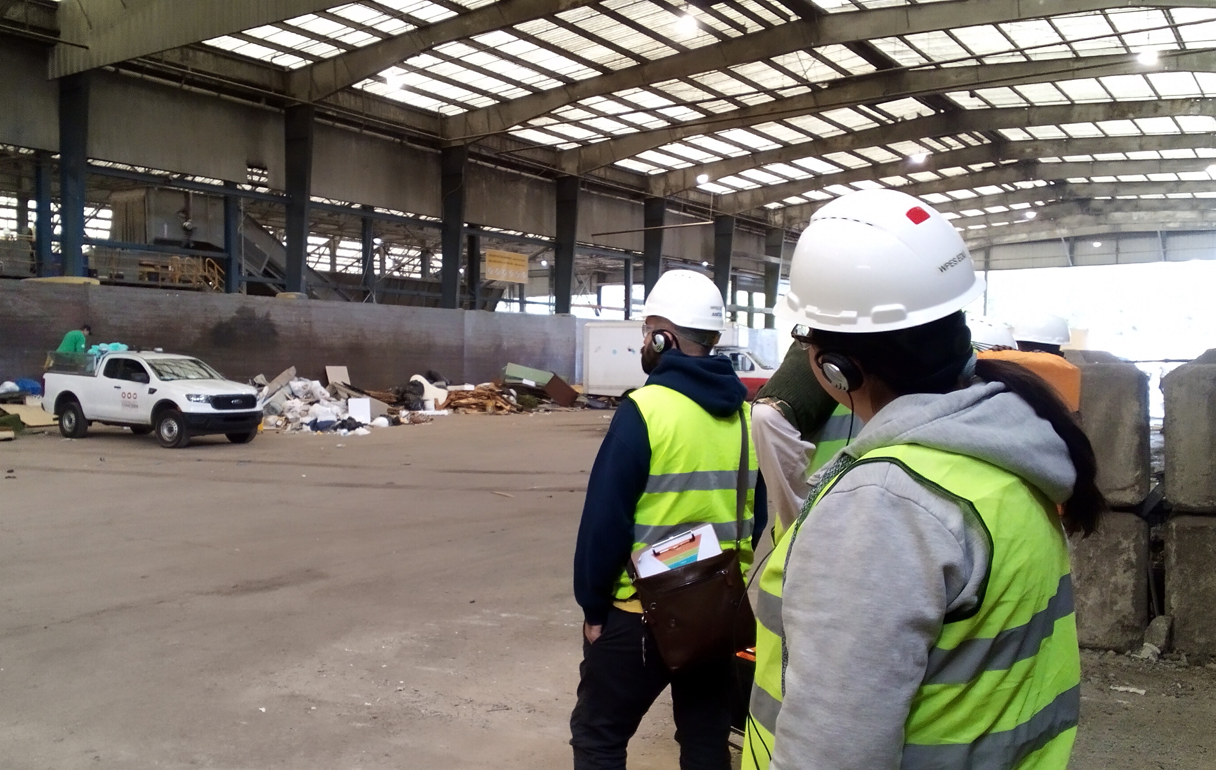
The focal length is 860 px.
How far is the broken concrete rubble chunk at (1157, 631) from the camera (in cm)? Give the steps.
Edge pixels: (1161, 614), (1161, 653)
Real size ≈ 22.1 cm
Size in pixels = 653 - 614 = 39 px
Depth = focal length × real size / size in pixels = 860 × 22.1 / 39 = 487.3 cm
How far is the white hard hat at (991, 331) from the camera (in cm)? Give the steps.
Edge pixels: (971, 341), (1015, 341)
Real size ≈ 28.9 cm
Size in pixels = 1015 - 971 = 44 px
Depth = focal length × real size / size in pixels = 860 × 28.9 / 44 = 564.9 cm
